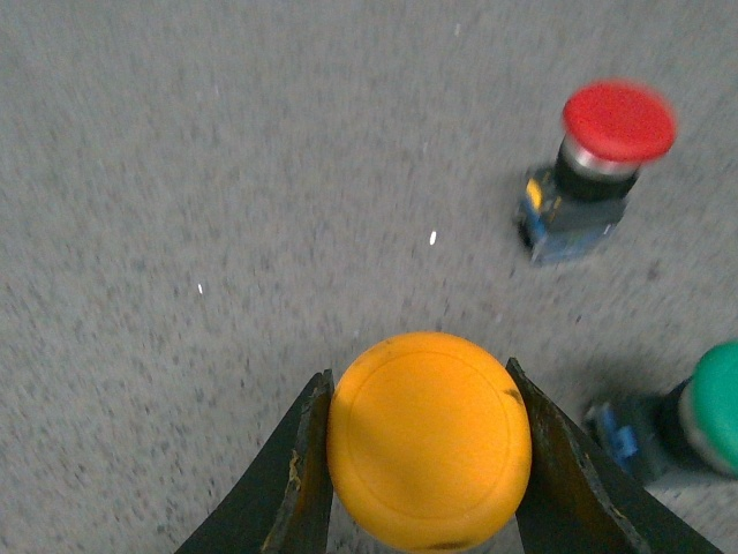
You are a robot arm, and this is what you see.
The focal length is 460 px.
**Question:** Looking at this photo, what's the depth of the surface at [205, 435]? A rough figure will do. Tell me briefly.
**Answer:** It's roughly 7 in from the lens.

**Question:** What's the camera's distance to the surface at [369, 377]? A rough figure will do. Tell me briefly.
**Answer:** Roughly 3 in from the viewpoint.

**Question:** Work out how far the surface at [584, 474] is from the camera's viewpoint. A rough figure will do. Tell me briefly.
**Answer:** About 3 in from the camera.

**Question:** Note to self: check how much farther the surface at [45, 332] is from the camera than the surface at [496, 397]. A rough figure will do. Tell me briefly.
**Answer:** Approximately 5 in.

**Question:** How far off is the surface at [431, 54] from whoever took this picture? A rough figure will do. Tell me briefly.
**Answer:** I'd say 12 in.

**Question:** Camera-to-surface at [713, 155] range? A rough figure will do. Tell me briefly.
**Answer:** I'd say 10 in.

